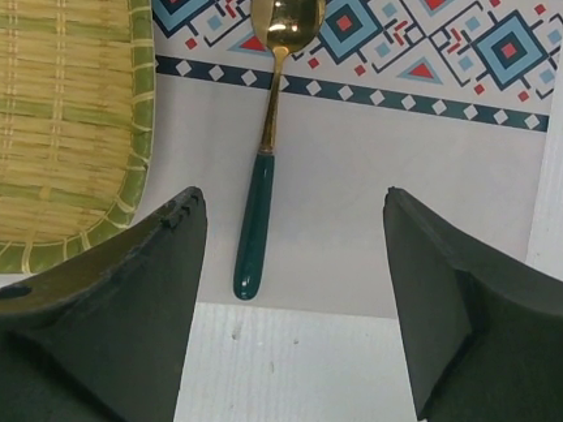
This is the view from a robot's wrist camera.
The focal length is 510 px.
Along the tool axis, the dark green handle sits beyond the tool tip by 3 inches.
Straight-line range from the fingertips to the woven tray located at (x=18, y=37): 8 inches.
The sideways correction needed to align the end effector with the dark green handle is 1 inch to the left.
